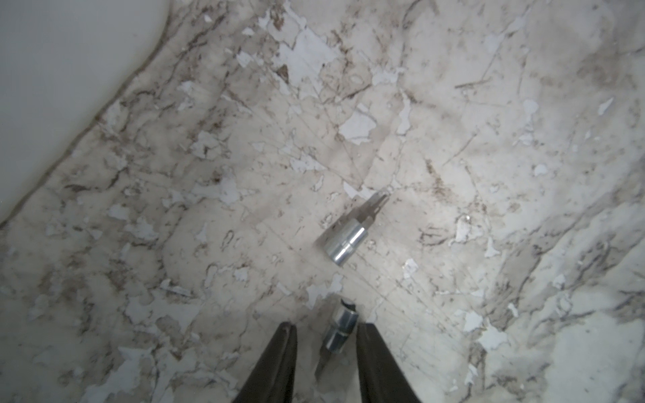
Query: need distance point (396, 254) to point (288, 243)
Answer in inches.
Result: My estimate is 1.9 inches.
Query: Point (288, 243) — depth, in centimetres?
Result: 9.8 centimetres.
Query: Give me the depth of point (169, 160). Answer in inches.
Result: Point (169, 160) sits about 3.8 inches away.
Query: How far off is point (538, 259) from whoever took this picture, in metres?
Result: Depth: 0.103 metres.
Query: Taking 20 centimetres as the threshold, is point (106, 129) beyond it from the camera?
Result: Nope.
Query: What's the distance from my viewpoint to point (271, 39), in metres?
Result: I'd say 0.097 metres.
